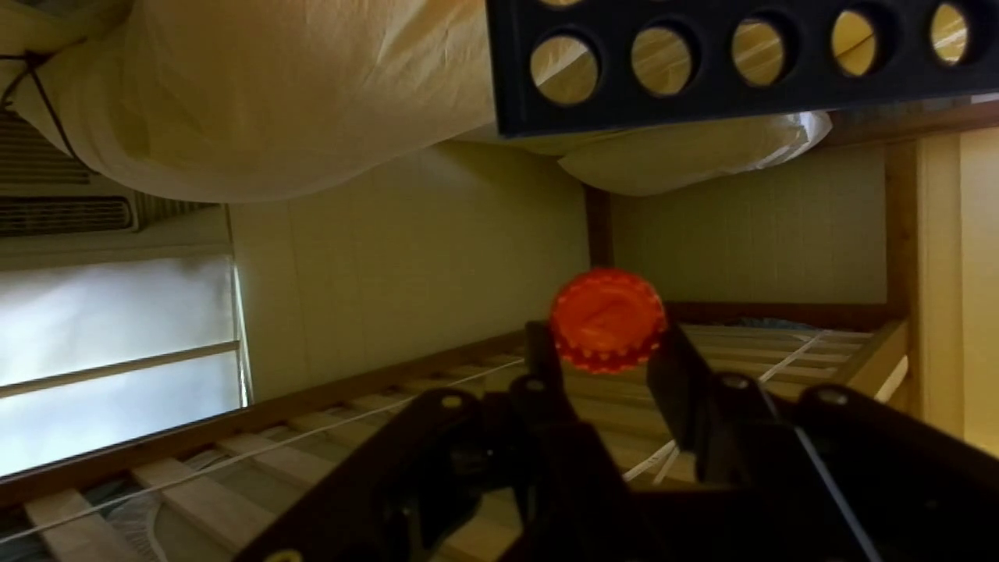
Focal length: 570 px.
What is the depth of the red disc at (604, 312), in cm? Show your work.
True size ~ 2.9 cm
Edges: (591, 271), (624, 369)
Size in the image = sqrt((624 - 591)**2 + (369 - 271)**2) = 103 px
Distance = focal length * true size / size in the image = 570 * 2.9 / 103 = 16.0 cm
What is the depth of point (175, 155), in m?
0.496
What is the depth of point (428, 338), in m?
1.670
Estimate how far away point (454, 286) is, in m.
1.747
